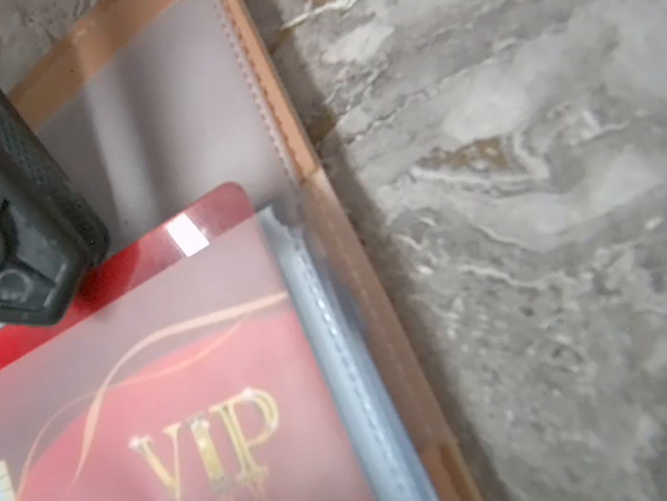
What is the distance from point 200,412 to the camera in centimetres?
9.7

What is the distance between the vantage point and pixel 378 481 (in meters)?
0.09

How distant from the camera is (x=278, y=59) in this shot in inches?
4.60

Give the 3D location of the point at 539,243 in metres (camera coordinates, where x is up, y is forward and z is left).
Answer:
(0.001, 0.099, -0.028)

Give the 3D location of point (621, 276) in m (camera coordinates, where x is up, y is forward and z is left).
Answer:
(-0.003, 0.095, -0.038)

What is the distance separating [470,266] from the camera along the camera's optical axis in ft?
0.33

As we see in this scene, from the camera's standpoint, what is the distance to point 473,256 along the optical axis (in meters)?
0.10

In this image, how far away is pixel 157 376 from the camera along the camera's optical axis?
100 mm

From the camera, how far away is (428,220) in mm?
104

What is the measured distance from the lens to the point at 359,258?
10.3 centimetres

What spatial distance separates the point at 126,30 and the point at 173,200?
0.04 m

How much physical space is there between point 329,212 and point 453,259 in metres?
0.02

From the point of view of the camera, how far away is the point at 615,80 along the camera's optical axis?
0.10 m

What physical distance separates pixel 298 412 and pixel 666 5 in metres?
0.07

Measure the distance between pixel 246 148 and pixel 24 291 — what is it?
4.6cm

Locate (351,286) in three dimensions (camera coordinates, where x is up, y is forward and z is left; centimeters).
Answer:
(-0.5, 10.0, -0.2)

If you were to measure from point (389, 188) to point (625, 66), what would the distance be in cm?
3.6
